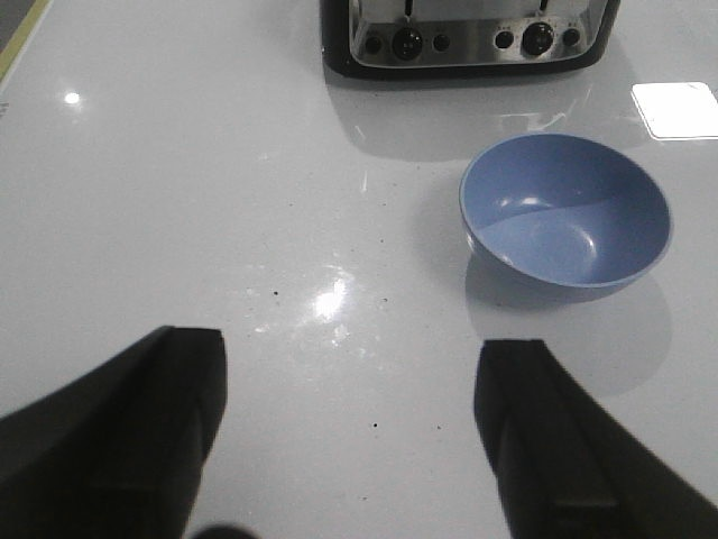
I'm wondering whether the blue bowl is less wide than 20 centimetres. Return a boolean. true
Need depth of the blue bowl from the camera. 42.1 centimetres
